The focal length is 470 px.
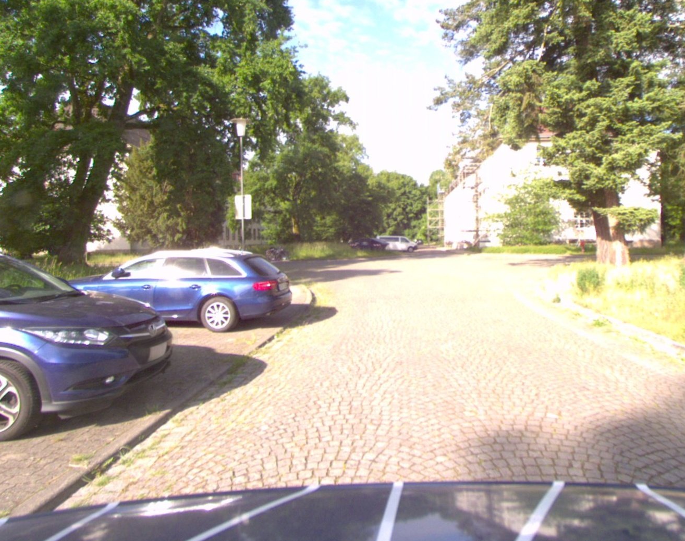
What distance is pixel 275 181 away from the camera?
56.9m

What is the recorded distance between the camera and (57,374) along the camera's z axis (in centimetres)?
418

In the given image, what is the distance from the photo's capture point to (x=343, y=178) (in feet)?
193

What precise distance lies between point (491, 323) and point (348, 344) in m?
3.16

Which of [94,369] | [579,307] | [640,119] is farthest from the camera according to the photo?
[640,119]

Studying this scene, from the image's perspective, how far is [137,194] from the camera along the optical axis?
148 ft

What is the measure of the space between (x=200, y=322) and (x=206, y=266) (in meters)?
1.00

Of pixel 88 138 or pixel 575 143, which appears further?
pixel 88 138

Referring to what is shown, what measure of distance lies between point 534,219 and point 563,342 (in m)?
36.5

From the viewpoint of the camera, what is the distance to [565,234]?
47.7m

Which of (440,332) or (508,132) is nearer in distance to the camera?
(440,332)

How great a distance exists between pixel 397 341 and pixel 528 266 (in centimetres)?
2074

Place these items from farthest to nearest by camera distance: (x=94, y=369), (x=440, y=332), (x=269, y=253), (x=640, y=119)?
(x=269, y=253) > (x=640, y=119) > (x=440, y=332) > (x=94, y=369)

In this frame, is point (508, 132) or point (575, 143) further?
point (508, 132)

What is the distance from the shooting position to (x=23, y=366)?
4.15 meters

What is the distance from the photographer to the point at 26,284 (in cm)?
567

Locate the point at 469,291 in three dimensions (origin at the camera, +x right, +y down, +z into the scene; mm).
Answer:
(4102, 641, 14590)

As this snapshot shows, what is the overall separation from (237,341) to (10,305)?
3922 mm

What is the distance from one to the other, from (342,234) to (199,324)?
66175 mm

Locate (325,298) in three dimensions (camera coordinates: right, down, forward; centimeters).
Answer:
(-36, 83, 1442)

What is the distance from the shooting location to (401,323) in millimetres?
9662

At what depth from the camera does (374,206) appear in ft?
236

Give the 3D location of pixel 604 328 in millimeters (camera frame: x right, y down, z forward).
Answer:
(4950, 1078, 8379)
